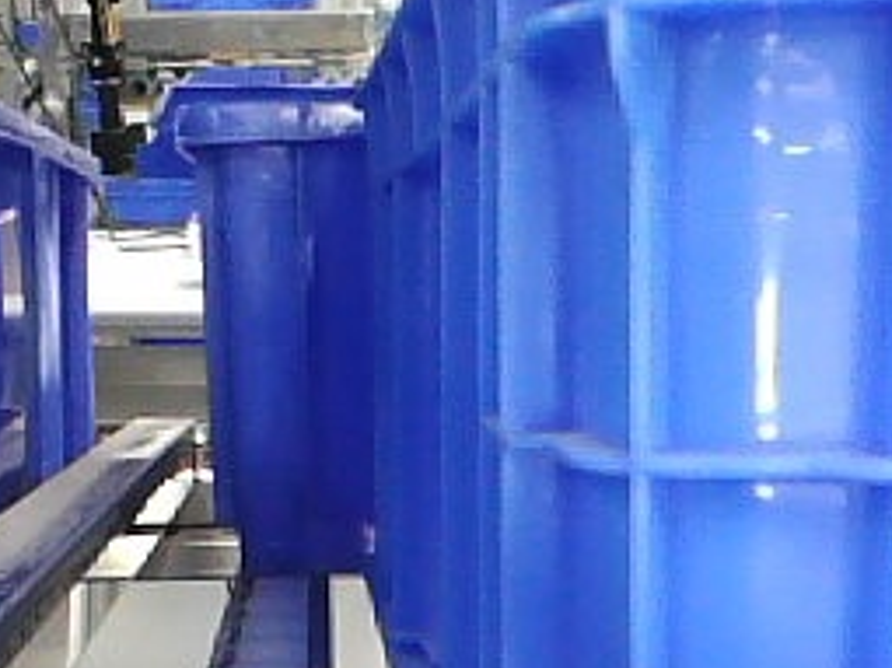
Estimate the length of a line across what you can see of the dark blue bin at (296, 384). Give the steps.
Physical size ≈ 17.1 cm
Opposite edges: (269, 92), (315, 573)
Size in the image = √((315 - 269)² + (573 - 92)²) = 483 px
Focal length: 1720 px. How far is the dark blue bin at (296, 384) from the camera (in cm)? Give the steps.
Distance from the camera = focal length × physical size / size in the image = 1720 × 17.1 / 483 = 60.9 cm
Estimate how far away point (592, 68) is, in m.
0.201
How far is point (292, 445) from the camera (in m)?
0.624
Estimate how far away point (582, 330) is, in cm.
21.4
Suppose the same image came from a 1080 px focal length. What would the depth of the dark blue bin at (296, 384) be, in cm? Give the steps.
Distance from the camera = focal length × physical size / size in the image = 1080 × 17.1 / 483 = 38.2 cm
